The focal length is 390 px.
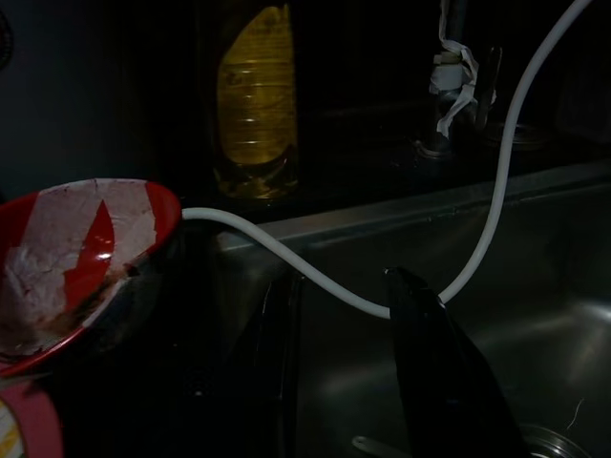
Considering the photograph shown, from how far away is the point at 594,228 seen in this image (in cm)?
47.2

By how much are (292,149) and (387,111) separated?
14.7 cm

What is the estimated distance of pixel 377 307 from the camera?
365mm

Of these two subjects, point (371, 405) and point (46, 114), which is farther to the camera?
point (371, 405)

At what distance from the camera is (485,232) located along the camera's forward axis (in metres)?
0.414

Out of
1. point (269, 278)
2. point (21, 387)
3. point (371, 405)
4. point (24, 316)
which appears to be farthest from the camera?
point (371, 405)

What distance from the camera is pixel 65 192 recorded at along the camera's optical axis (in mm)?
264

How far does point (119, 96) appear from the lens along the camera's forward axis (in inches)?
11.09

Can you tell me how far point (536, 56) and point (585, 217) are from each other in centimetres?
22.1

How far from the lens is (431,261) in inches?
17.11

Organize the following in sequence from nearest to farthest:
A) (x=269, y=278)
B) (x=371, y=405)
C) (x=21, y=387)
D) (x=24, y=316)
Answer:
1. (x=21, y=387)
2. (x=24, y=316)
3. (x=269, y=278)
4. (x=371, y=405)

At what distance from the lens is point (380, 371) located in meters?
0.451

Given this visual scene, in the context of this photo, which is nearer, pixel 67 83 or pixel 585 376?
pixel 67 83

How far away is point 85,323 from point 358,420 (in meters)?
0.337

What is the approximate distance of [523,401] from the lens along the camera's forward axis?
0.450 m

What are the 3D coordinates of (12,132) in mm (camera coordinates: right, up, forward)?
(-193, 62, 249)

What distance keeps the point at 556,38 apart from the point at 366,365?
14.73 inches

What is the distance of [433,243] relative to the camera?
42.5 cm

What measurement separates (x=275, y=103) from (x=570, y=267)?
0.432 m

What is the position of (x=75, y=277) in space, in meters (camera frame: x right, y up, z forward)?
(-0.164, -0.034, 0.268)

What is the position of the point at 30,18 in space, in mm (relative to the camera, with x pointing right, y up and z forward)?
(-163, 122, 223)

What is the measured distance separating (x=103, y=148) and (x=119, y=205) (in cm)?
4.6

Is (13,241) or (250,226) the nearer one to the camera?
(13,241)
